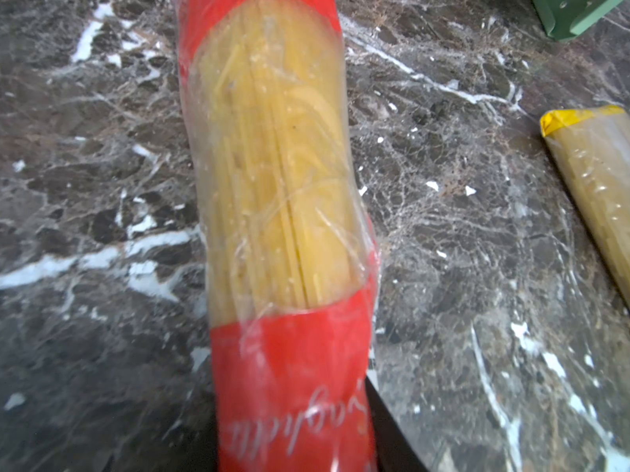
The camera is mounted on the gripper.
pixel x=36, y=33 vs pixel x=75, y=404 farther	Pixel x=36, y=33
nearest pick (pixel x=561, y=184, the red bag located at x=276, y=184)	The red bag located at x=276, y=184
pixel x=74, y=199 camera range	9.9 cm
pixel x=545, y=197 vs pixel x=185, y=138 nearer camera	Pixel x=185, y=138
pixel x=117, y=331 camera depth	9.3 cm
